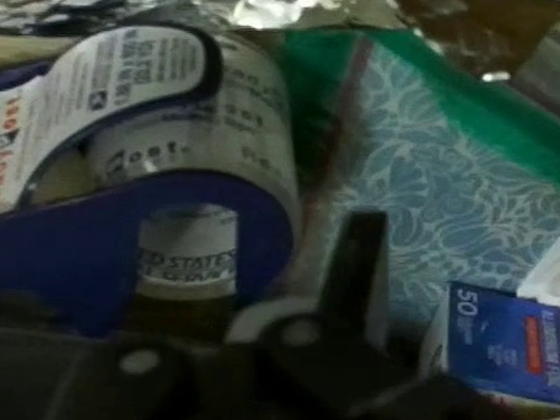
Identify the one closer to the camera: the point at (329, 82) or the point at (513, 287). point at (329, 82)
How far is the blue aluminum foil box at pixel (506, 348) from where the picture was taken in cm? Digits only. 29.0
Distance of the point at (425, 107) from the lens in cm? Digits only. 25.9
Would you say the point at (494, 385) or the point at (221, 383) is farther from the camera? point at (494, 385)
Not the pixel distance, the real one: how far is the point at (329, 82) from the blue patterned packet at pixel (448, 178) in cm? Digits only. 5.1
